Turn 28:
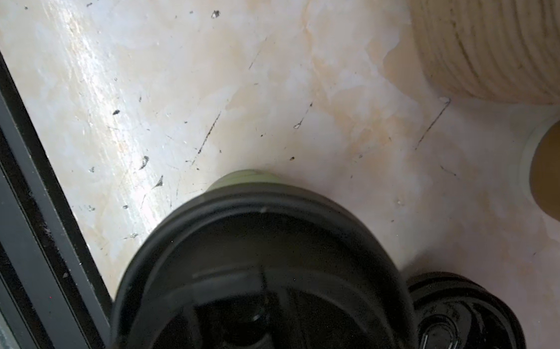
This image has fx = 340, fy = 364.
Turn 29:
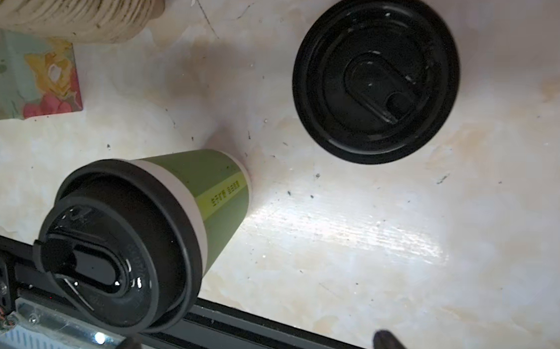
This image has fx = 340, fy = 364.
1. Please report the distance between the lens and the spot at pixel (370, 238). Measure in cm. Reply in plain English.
The distance from the camera to the spot at pixel (370, 238) comes out to 25.1 cm.
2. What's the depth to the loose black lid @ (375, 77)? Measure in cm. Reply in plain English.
The range from the camera to the loose black lid @ (375, 77) is 20.9 cm.
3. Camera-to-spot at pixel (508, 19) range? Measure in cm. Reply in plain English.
Along the camera's viewing axis, the spot at pixel (508, 19) is 20.1 cm out.
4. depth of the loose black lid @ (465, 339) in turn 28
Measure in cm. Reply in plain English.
Measured from the camera, the loose black lid @ (465, 339) in turn 28 is 23.1 cm away.
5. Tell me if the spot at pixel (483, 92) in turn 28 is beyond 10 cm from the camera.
Yes.
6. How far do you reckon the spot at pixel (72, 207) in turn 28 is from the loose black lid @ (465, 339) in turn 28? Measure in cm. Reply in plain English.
The estimated distance from the loose black lid @ (465, 339) in turn 28 to the spot at pixel (72, 207) in turn 28 is 26.3 cm.
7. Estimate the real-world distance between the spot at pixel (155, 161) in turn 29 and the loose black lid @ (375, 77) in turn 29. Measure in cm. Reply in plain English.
The vector from the spot at pixel (155, 161) in turn 29 to the loose black lid @ (375, 77) in turn 29 has a length of 14.0 cm.
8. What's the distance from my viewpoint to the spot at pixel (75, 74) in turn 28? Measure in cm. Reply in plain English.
The photo places the spot at pixel (75, 74) in turn 28 at a depth of 18.0 cm.
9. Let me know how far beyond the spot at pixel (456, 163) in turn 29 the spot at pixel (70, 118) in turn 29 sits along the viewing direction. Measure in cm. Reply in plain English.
The spot at pixel (70, 118) in turn 29 sits deeper in the scene than the spot at pixel (456, 163) in turn 29, by 8.2 cm.
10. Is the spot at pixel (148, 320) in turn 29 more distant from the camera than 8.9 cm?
Yes.
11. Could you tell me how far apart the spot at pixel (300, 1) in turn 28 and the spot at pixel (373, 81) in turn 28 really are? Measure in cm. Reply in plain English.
In the real scene, the spot at pixel (300, 1) in turn 28 and the spot at pixel (373, 81) in turn 28 are separated by 6.2 cm, point to point.
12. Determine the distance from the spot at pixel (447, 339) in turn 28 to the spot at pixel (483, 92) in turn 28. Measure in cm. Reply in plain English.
The real-world distance between the spot at pixel (447, 339) in turn 28 and the spot at pixel (483, 92) in turn 28 is approximately 15.9 cm.
